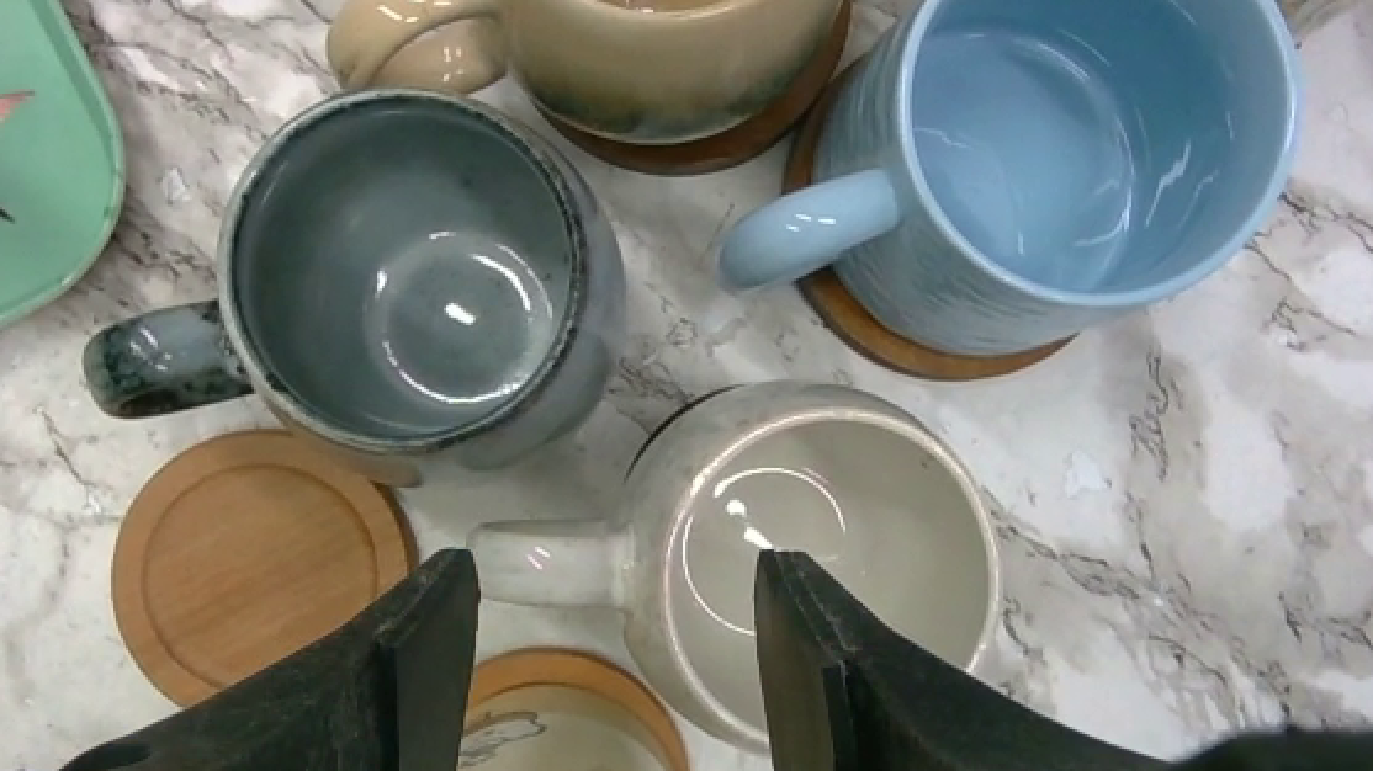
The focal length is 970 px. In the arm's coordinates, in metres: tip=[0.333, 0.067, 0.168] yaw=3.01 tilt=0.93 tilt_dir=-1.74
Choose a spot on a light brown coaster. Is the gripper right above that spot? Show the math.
Light brown coaster: pixel (252, 548)
Spot straight below the gripper: (609, 543)
Error right in the picture ~ -0.105 m
Error up in the picture ~ -0.004 m
Picture right, in the arm's axes = (cos(yaw), sin(yaw)) = (cos(3.01), sin(3.01)) = (-0.991, 0.131)
Picture up, in the arm's axes = (-sin(yaw), cos(yaw)) = (-0.131, -0.991)
Move = error right * picture right + error up * picture up = -0.105 * (-0.991, 0.131) + (-0.004) * (-0.131, -0.991) = (0.105, -0.010) m
New position = tip + move = (0.333, 0.067) + (0.105, -0.010) = (0.438, 0.057) m
Length of the move = sqrt(0.105**2 + (-0.010)**2) = 0.105 m
Lined up (within 0.02 m)? 0.105 >= 0.02, so no
